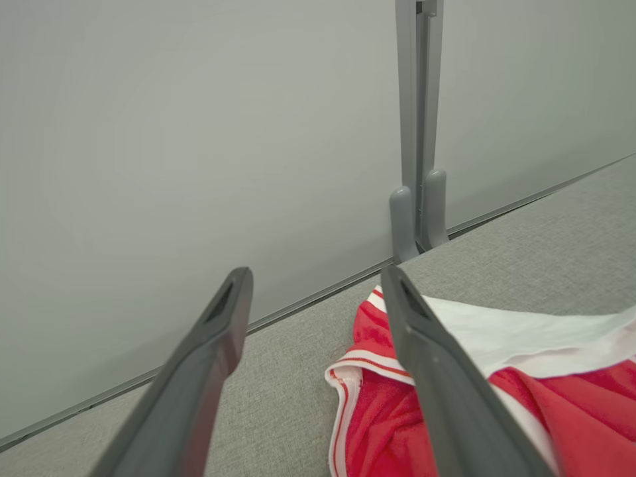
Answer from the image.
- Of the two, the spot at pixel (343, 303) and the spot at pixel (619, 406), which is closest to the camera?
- The spot at pixel (619, 406)
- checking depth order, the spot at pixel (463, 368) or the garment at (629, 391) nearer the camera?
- The spot at pixel (463, 368)
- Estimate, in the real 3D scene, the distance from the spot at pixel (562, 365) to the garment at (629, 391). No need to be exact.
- 32 millimeters
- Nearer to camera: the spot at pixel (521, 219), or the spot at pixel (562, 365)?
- The spot at pixel (562, 365)
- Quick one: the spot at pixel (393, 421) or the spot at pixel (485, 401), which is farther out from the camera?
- The spot at pixel (393, 421)
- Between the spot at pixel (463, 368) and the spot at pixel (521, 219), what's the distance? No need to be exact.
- 250 millimeters
